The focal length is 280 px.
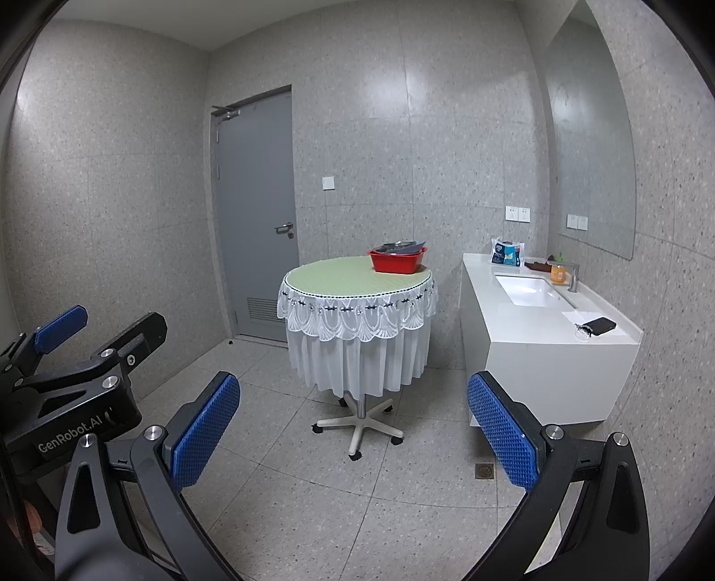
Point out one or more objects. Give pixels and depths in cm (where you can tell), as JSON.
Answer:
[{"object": "big mirror", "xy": [590, 148]}, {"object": "dark pouch", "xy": [599, 325]}, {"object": "white counter", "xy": [536, 340], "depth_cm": 63.4}, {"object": "orange cup", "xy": [557, 274], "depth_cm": 111.4}, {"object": "sink", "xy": [532, 291], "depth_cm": 109.3}, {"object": "gray door", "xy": [257, 215], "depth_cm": 199.3}]

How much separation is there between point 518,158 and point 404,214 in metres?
0.83

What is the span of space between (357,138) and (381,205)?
47.6cm

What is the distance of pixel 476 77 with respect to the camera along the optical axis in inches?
46.94

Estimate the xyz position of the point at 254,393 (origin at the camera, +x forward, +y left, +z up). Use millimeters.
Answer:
(1594, 641, -621)

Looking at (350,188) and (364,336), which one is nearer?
(364,336)

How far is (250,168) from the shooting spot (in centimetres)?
188.1

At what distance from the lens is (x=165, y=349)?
1.71m

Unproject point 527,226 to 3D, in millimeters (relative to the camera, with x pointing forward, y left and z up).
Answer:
(1437, -1074, 427)

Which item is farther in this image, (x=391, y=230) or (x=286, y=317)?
(x=391, y=230)

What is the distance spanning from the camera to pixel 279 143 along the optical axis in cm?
174.4

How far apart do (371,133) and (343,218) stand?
0.60 meters

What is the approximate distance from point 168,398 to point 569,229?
2708 mm

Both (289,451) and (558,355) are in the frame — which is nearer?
(558,355)

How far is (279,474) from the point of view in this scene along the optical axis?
40.17 inches

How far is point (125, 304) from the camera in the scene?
4.523ft

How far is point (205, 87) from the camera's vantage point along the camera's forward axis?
1691mm

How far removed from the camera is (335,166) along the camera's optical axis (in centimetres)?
167.9
